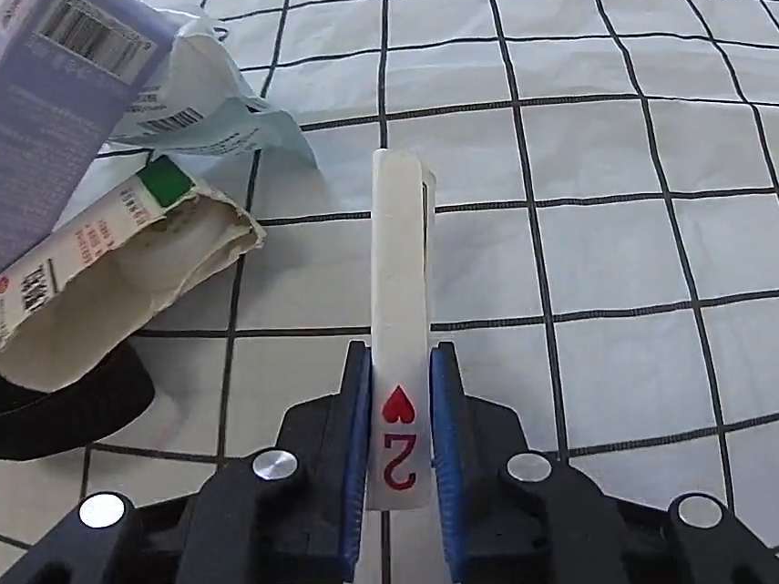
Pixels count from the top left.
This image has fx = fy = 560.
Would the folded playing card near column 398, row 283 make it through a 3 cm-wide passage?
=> yes
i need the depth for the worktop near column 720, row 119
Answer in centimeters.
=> roughly 18.0 cm
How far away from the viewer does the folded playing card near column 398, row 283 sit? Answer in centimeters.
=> roughly 12.6 cm
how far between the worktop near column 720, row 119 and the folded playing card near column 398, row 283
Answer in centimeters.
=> roughly 13.9 cm
